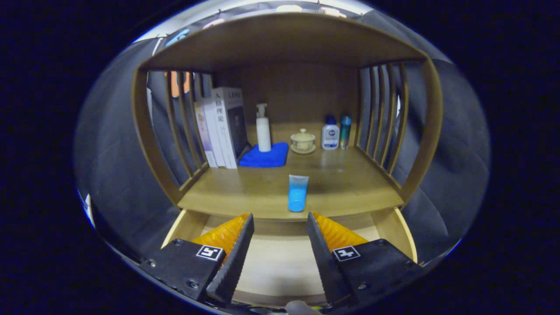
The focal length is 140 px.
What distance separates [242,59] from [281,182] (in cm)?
41.8

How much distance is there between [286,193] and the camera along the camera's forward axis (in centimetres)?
29.5

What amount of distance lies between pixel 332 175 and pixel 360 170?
3.66 inches

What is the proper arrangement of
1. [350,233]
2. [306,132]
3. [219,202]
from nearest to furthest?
[350,233], [219,202], [306,132]

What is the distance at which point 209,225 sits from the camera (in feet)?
1.063

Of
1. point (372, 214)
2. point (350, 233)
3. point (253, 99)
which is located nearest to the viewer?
point (350, 233)

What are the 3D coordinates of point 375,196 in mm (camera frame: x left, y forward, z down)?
(-201, 253, 92)

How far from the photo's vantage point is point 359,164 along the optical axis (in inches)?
15.45

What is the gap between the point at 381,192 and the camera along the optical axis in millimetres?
257

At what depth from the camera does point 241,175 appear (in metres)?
0.374

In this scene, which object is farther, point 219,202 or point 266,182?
point 266,182

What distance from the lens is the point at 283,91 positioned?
1.436ft

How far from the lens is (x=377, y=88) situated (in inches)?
11.59

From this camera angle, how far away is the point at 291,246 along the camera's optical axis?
0.890 feet

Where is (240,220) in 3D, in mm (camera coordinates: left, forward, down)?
(44, 127, 72)

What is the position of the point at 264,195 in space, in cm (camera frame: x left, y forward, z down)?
(4.1, 29.2, 8.8)

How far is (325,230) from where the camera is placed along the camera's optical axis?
4.17 inches

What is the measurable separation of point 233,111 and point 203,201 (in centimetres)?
29.8

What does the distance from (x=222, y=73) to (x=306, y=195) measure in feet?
1.770

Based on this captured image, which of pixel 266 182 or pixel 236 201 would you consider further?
pixel 266 182

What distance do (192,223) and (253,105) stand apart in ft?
1.541

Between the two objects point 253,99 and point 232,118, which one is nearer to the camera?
point 232,118

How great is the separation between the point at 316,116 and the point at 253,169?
0.302 metres
